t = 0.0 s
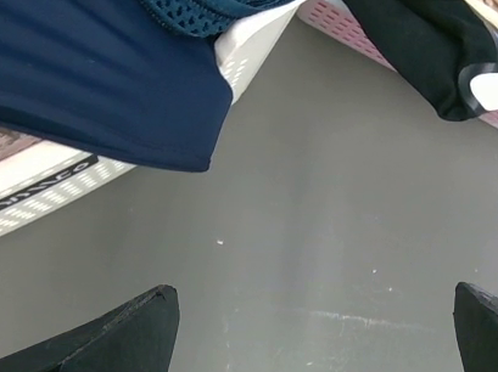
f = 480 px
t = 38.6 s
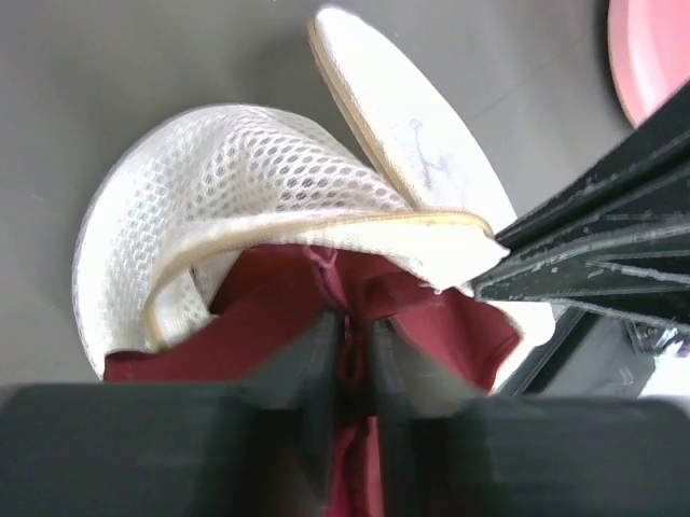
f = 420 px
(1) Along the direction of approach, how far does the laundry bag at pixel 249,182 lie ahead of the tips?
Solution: 2.5 cm
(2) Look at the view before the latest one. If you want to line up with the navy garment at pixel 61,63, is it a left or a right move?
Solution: left
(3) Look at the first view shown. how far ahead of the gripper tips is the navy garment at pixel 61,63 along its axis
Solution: 5.1 cm
